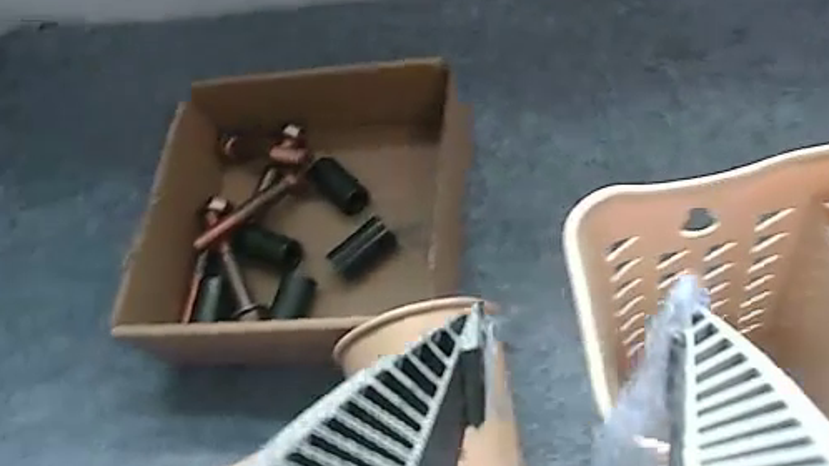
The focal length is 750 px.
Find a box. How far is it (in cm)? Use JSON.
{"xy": [390, 120], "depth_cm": 43.9}
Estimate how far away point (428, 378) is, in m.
0.116
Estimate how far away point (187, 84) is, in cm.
49.6
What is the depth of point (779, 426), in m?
0.097
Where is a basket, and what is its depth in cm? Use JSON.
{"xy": [756, 232], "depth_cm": 23.7}
